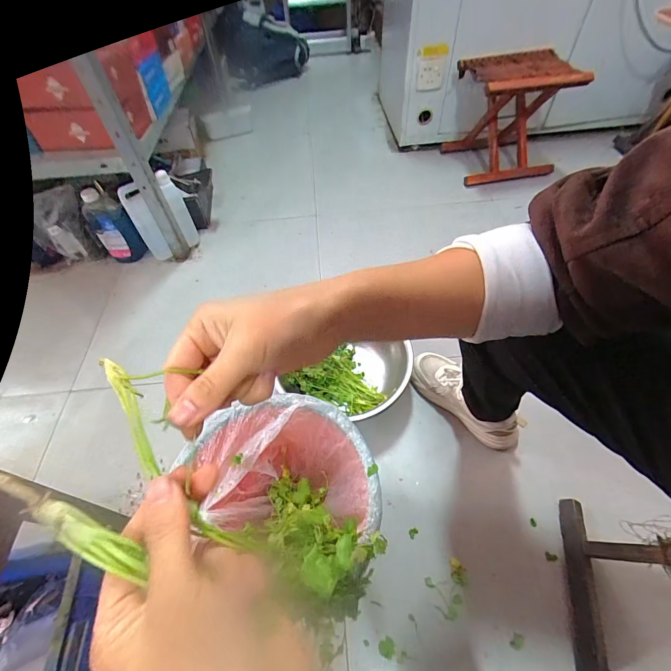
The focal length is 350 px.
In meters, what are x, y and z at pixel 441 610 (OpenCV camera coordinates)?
(0.166, 0.431, 0.546)

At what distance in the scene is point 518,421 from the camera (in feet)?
2.058

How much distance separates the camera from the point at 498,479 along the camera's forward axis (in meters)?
0.653

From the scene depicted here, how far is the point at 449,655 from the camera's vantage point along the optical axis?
1.697ft

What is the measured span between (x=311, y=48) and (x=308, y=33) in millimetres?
124

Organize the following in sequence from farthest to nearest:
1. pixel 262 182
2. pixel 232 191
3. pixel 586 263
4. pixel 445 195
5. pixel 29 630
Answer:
pixel 262 182, pixel 232 191, pixel 445 195, pixel 29 630, pixel 586 263

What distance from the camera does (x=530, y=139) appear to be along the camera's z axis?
4.320 feet

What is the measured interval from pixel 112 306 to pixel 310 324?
38.53 inches

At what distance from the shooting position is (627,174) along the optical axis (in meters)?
0.210

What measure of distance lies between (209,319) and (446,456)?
604 millimetres

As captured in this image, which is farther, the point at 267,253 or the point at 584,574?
the point at 267,253

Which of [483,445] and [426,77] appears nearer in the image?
[483,445]

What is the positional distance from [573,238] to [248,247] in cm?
97.0

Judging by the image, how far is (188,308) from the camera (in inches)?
37.18

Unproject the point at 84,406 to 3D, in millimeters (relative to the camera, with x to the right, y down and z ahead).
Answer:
(-560, 158, 781)

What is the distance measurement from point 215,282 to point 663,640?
1141 millimetres

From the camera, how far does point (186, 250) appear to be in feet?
3.523

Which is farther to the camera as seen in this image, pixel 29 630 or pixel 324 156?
pixel 324 156

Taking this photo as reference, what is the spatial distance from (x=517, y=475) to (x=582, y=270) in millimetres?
554

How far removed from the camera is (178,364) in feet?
0.664

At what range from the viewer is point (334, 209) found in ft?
3.727

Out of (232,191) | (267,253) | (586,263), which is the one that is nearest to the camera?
(586,263)

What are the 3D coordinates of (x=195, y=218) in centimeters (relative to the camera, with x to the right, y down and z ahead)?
(-43.1, -36.1, 108.0)
